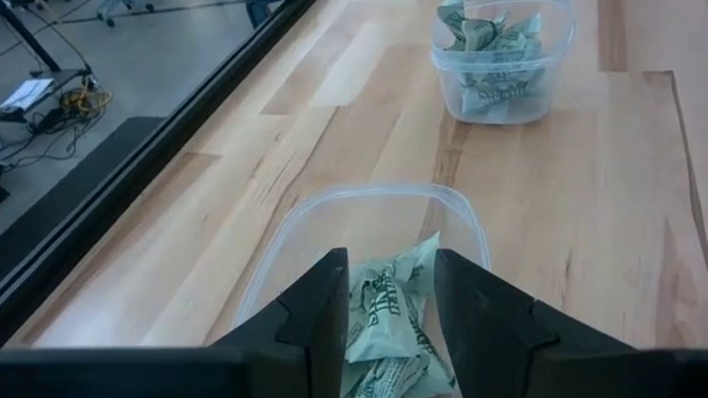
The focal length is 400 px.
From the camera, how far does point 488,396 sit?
7.3 cm

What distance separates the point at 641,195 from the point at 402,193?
0.127 metres

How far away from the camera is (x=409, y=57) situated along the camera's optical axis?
0.354 metres

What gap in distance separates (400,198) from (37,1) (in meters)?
4.077

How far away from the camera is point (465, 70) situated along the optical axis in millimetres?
232

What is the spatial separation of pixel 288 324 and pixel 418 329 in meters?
0.115

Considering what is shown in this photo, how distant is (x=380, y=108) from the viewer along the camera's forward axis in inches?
12.31

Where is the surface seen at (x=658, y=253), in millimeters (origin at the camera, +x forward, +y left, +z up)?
(182, -141, -25)

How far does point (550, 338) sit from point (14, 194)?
2647 millimetres

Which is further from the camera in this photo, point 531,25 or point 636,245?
point 531,25

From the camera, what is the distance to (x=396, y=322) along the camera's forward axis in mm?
156

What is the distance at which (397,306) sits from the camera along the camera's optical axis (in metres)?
0.159

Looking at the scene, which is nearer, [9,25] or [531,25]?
[531,25]

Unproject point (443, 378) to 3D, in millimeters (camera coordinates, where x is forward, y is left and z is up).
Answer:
(157, -35, -71)

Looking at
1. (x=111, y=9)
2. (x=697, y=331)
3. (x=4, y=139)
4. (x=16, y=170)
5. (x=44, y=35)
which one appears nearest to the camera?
(x=697, y=331)

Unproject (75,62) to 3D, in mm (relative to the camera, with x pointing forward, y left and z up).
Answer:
(2786, 1966, 968)

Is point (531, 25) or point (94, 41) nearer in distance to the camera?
point (531, 25)

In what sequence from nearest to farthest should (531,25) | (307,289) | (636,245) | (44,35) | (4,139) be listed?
(307,289), (636,245), (531,25), (4,139), (44,35)

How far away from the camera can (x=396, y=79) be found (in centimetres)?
33.6

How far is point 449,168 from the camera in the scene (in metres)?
0.251

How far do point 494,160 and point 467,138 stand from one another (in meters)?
0.028

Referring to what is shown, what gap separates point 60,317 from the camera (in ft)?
0.813

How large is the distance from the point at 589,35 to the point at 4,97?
11.094 ft
